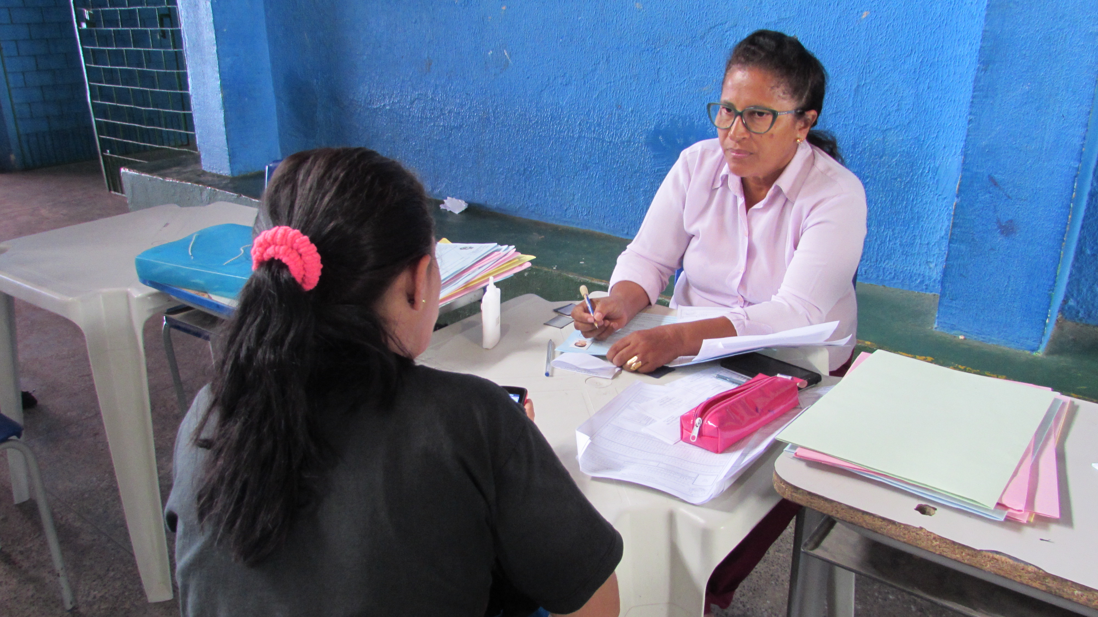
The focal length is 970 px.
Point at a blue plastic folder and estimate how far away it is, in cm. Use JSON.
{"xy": [201, 260], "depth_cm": 175.2}
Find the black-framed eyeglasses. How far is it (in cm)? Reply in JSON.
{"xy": [747, 115], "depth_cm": 173.0}
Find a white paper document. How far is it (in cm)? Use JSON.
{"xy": [927, 426], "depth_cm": 120.1}
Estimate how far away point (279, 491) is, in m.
0.960
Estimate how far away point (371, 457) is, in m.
0.985
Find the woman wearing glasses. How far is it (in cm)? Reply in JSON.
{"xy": [748, 236], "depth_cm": 183.7}
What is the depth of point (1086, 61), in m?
2.043
